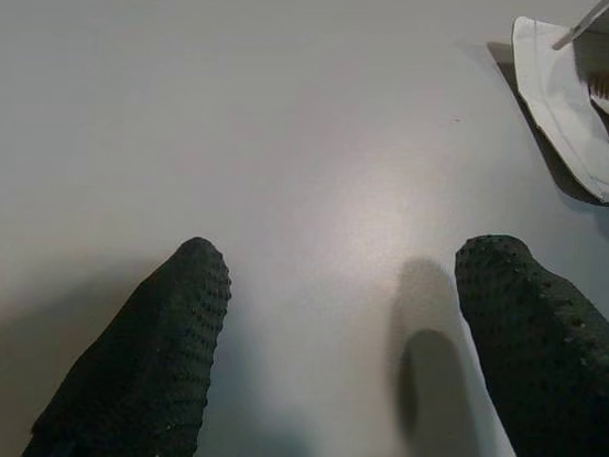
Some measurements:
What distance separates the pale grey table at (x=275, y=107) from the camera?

5.9 inches.

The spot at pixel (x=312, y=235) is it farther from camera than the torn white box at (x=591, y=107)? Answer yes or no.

No.

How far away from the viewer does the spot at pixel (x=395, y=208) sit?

5.2 inches.

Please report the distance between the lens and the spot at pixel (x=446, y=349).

4.3 inches.

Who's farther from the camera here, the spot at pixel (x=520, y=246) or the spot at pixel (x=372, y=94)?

The spot at pixel (x=372, y=94).

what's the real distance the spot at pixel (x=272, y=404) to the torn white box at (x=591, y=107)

6.5 inches.

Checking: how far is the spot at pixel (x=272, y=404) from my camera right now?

3.8 inches.

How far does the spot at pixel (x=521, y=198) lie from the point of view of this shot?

5.8 inches.

